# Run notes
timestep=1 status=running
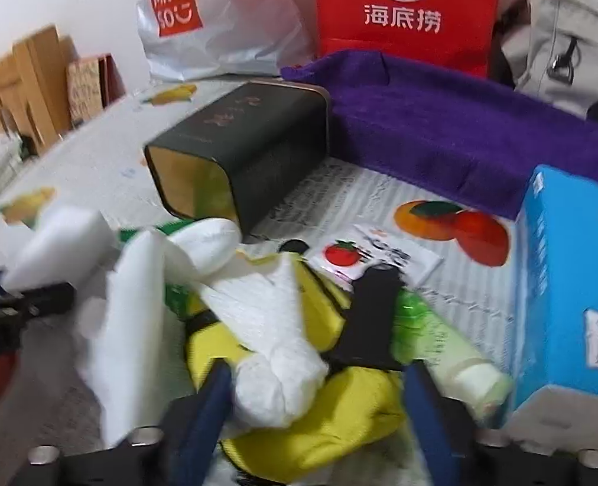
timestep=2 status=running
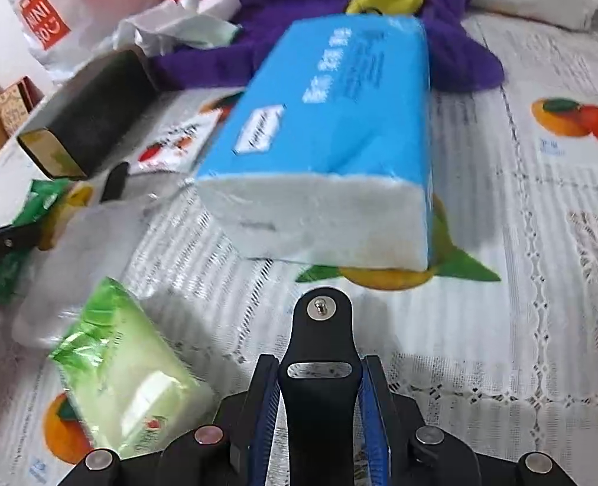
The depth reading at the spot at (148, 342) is 12.9 cm.
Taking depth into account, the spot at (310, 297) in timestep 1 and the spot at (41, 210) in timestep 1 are 29.4 cm apart.
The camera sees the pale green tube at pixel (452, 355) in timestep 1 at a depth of 13.5 cm.
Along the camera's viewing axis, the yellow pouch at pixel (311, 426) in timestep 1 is 10.5 cm out.
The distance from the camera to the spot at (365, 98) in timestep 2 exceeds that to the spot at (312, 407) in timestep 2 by 3.0 cm.
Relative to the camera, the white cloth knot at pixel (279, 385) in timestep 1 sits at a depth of 10.0 cm.
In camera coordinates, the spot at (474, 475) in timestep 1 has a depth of 5.9 cm.
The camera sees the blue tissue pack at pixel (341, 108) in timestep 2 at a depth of 13.2 cm.
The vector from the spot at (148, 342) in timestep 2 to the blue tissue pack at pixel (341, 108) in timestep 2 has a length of 11.6 cm.
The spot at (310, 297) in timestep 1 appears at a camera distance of 14.6 cm.
